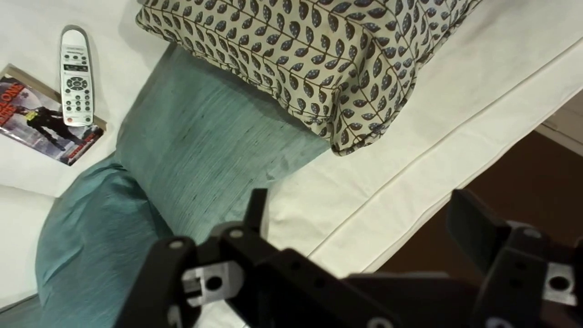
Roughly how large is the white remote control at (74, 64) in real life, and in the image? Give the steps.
True size ≈ 17.0 cm
Endpoints: (71, 25), (79, 125)
Size in pixels = sqrt((79 - 71)^2 + (125 - 25)^2) = 100 px
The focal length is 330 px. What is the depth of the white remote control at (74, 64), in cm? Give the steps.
Depth = focal length * true size / size in pixels = 330 * 17.0 / 100 = 56.1 cm
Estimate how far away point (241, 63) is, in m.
0.470
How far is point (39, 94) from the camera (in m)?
0.569
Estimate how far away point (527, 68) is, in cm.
50.5
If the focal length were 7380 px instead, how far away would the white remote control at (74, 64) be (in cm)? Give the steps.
Depth = focal length * true size / size in pixels = 7380 * 17.0 / 100 = 1254.6 cm
